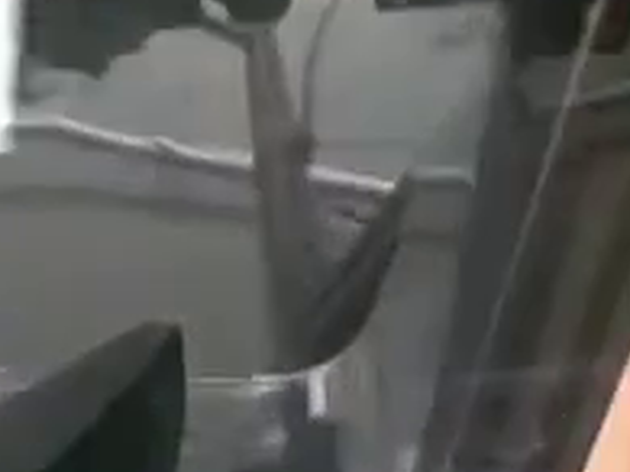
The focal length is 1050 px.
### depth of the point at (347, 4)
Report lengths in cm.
17.7 cm

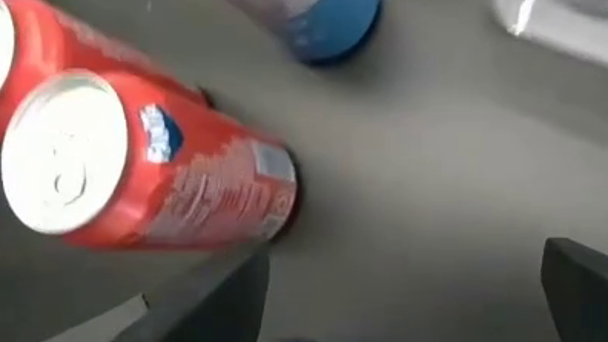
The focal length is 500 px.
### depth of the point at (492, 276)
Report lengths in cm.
22.8 cm

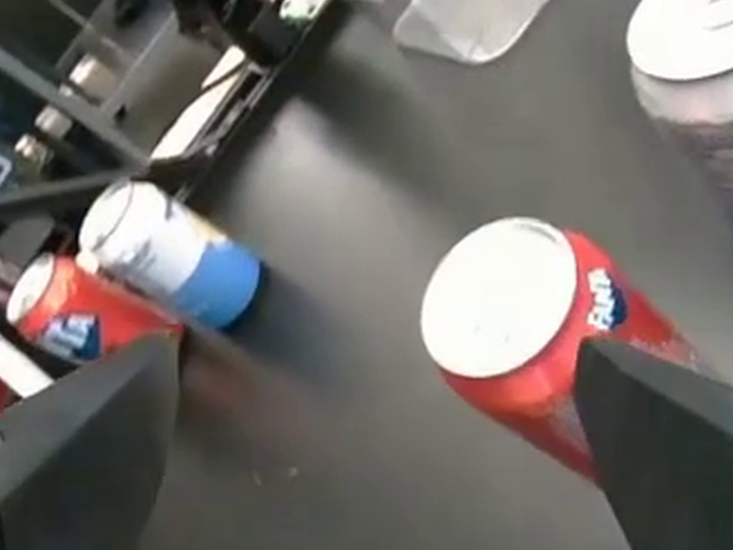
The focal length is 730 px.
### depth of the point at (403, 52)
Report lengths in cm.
57.9 cm

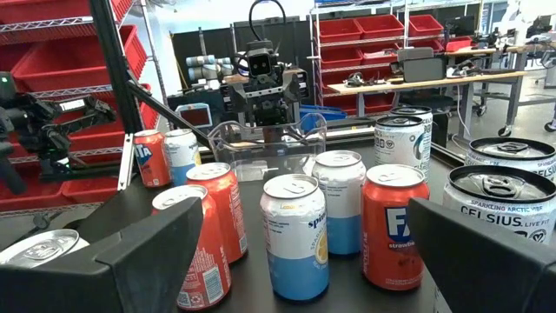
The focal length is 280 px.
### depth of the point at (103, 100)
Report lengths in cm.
163.1 cm

